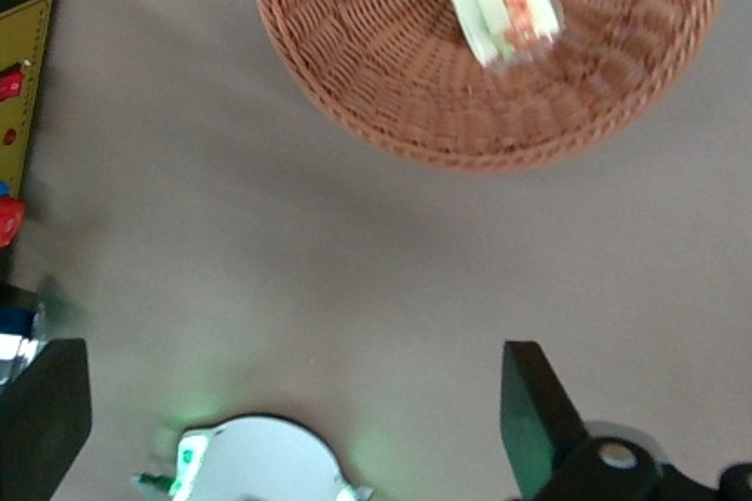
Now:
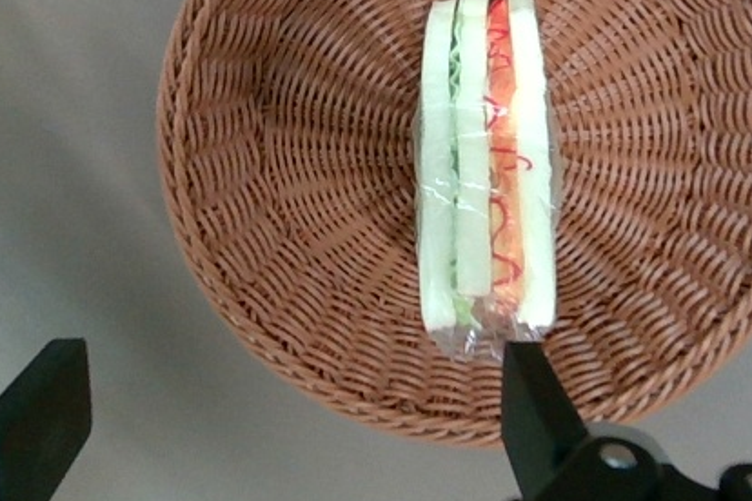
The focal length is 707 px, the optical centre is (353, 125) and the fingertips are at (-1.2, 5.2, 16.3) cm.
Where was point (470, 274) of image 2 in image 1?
[495, 20]
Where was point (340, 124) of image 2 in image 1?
out of view
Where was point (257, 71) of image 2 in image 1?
out of view
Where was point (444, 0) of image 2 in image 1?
out of view
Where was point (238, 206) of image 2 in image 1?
[345, 67]
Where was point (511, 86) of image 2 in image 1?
out of view
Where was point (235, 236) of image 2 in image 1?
[351, 87]
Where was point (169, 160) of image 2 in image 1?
[287, 53]
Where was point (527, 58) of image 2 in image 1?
out of view
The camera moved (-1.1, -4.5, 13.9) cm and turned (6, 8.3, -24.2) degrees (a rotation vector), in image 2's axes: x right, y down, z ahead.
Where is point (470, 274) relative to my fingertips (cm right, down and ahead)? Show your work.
In image 1: (495, 20)
Lens distortion: small
Corrected for the turn = (495, 20) rotated by (-6, -8.3, 24.2) degrees = (407, 139)
Disparity in y = 139 − 274 = -135 px
Pixels from centre = 139 − 125 = 14 px
Depth = (focal length × move down − pixels from centre × move ahead) ÷ disparity = (707 × (-4.5) − 14 × 13.9) ÷ (-135) = (-3181.5 − 194.6) ÷ (-135) = -3376.1 ÷ (-135) = 25.0 cm
Right of the camera = (x − centre x) × depth ÷ focal length = (470 − 353) × 25.0 ÷ 707 = 4.1 cm
Down from the camera = (y − centre y) × depth ÷ focal length = (274 − 125) × 25.0 ÷ 707 = 5.3 cm
From the fingertips = (right, down, depth) − fingertips = (4.1, 5.3, 25.0) − (-1.2, 5.2, 16.3) = (5.3, 0.1, 8.7) cm
Would closing now pinch that exact spot? no
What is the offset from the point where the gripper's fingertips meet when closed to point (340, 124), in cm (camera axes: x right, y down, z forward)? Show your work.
In image 1: out of view, so can't triangulate
Depth ≈ 35.9 cm
Right of the camera = (x − centre x) × depth ÷ focal length = (340 − 353) × 35.9 ÷ 707 = -0.7 cm
Down from the camera = (y − centre y) × depth ÷ focal length = (124 − 125) × 35.9 ÷ 707 = -0.1 cm
From the fingertips = (right, down, depth) − fingertips = (-0.7, -0.1, 35.9) − (-1.2, 5.2, 16.3) = (0.5, -5.3, 19.6) cm
Would closing now pinch that exact spot? no
